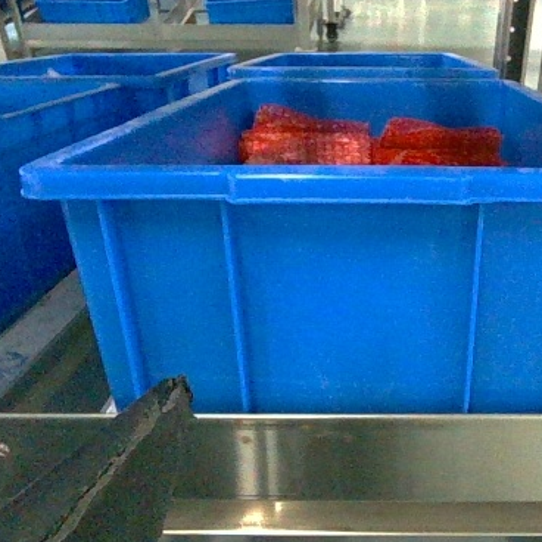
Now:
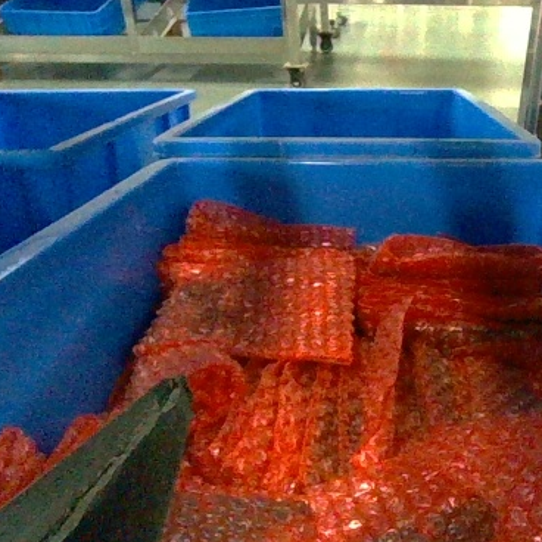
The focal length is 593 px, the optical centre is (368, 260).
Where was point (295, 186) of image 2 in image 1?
[327, 96]
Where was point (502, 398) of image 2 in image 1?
hidden
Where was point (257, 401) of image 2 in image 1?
hidden
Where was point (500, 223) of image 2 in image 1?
[468, 124]
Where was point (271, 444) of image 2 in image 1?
hidden
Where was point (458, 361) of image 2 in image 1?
hidden
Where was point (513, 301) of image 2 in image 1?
[472, 159]
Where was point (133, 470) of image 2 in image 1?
on the gripper
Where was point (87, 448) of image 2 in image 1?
on the gripper
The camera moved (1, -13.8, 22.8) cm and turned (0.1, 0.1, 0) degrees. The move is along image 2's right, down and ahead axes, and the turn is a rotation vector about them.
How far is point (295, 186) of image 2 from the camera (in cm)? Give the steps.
In image 1: (327, 96)
Lens distortion: small
With the camera's turn undone = (327, 96) rotated by (-0.1, -0.1, 0) degrees = (326, 97)
Disparity in y = 97 - 186 = -89 px
Pixels from centre = 97 - 260 = -163 px
Depth = (focal length * move down - pixels from centre * move ahead) / disparity = (593 * (-13.8) - (-163) * 22.8) / (-89) = (-8183.4 - (-3716.4)) / (-89) = -4467 / (-89) = 50.2 cm
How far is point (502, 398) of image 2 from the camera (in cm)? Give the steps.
In image 1: hidden, so can't triangulate
Depth: about 35.8 cm
